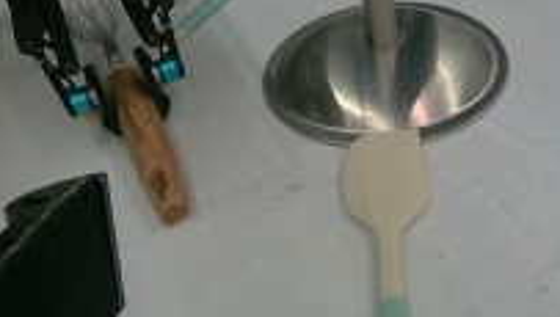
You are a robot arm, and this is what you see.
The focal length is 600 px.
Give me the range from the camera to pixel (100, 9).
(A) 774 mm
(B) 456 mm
B
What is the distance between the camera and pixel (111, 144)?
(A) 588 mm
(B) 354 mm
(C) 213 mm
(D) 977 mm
B
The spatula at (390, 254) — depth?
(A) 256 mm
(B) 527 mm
A
